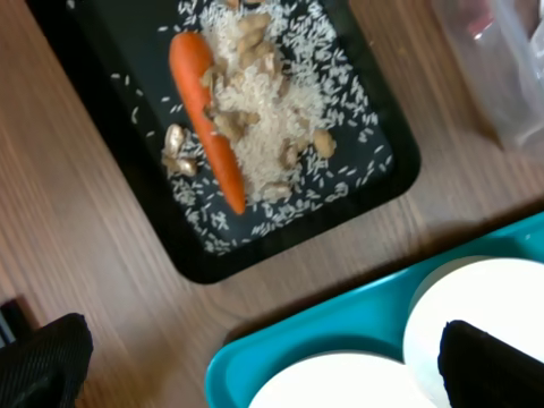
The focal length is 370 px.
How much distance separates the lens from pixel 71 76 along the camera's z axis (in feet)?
0.91

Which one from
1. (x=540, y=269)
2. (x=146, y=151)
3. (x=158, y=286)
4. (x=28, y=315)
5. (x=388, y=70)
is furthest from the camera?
(x=28, y=315)

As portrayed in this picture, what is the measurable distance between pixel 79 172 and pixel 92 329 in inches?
5.70

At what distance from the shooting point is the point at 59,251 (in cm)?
32.7

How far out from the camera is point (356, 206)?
27.5 centimetres

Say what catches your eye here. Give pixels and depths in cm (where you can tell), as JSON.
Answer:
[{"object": "orange carrot", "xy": [205, 111], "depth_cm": 25.5}, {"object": "bowl", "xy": [503, 306], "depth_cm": 23.5}, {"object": "clear tub", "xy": [515, 95]}, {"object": "black tray", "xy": [130, 103], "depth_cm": 29.1}]

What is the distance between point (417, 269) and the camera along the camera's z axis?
10.72 inches

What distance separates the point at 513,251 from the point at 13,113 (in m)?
0.42

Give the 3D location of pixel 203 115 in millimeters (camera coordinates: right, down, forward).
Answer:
(-48, -62, 258)

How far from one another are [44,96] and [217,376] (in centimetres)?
27.9

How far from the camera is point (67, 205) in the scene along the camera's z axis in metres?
0.32

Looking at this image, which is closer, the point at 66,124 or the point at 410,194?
the point at 410,194

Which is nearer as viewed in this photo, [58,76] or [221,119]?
[221,119]

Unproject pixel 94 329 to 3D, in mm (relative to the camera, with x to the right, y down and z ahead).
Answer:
(-164, 116, 336)

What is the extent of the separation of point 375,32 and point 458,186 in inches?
4.94

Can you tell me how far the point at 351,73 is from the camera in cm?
26.4

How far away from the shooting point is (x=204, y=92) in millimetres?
255

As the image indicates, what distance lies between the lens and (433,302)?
0.776ft
